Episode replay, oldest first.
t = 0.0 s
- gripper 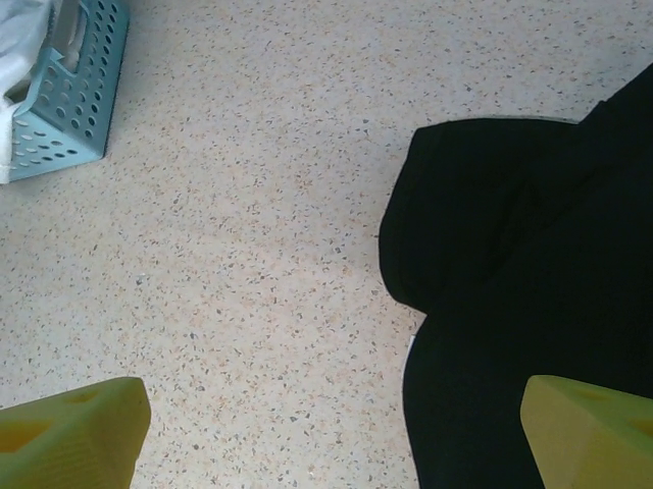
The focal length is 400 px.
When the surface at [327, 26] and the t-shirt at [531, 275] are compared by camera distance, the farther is the surface at [327, 26].
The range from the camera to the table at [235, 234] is 30.8 centimeters.
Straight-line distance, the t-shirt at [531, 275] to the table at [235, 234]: 20.9 centimeters.
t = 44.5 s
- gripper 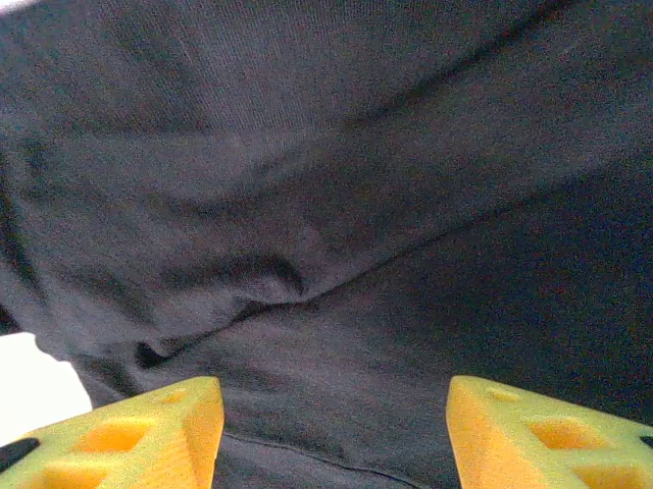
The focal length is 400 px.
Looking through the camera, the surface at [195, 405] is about 7.8 centimeters away.
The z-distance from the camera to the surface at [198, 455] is 8.0 centimeters.
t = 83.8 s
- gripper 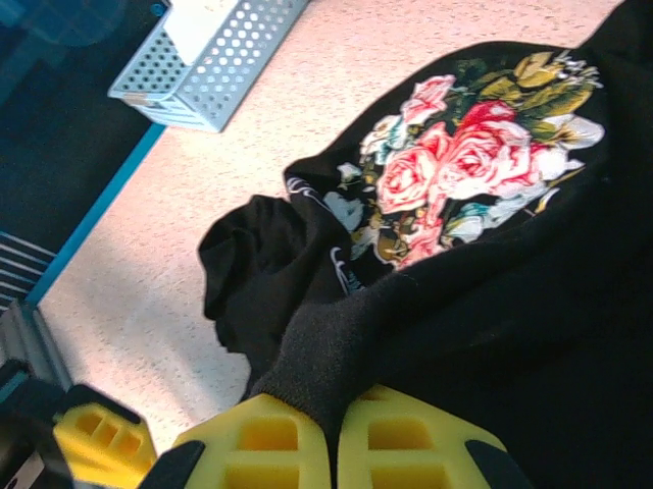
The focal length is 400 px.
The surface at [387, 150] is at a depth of 32.4 centimeters.
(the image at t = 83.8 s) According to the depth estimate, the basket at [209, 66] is 48.7 centimeters from the camera.
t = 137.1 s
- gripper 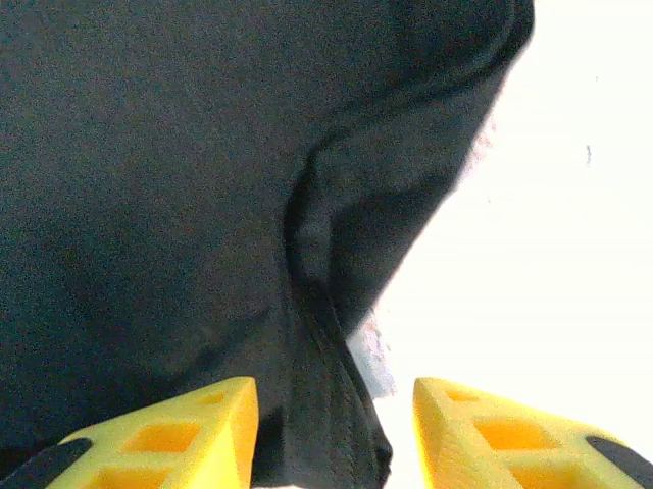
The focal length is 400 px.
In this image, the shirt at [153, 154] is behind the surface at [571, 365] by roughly 3.3 centimeters.
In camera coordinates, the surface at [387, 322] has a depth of 15.4 centimeters.
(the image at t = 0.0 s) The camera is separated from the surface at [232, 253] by 30.3 centimeters.
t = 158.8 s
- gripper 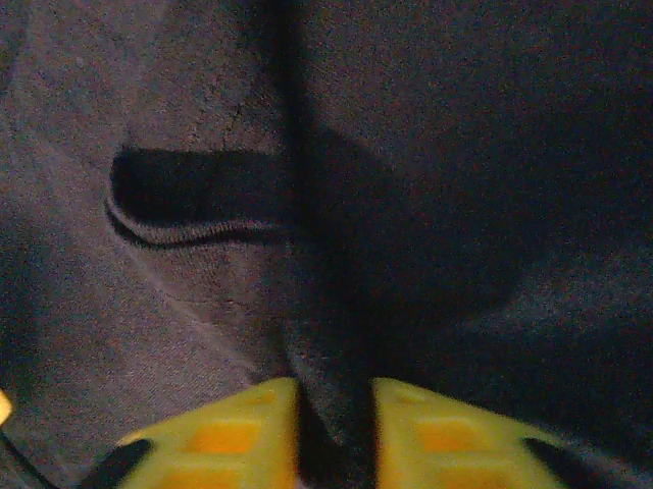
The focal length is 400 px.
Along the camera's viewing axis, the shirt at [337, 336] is 8.7 centimeters out.
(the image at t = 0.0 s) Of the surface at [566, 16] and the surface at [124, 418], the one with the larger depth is the surface at [566, 16].
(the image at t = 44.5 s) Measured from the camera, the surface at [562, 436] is 7.1 centimeters away.
